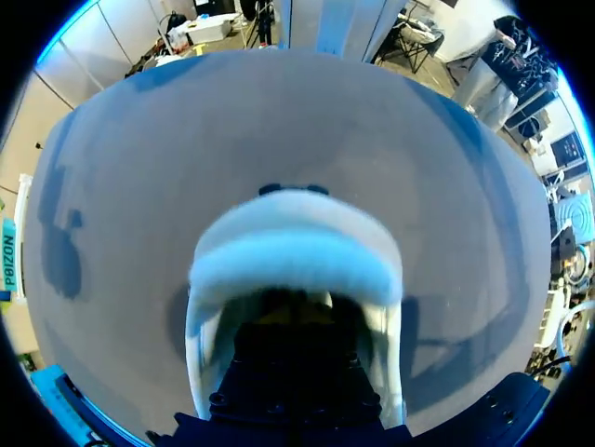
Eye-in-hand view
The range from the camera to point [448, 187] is 16cm.
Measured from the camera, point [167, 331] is 13cm away.
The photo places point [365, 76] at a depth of 18cm.
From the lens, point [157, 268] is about 14cm away.
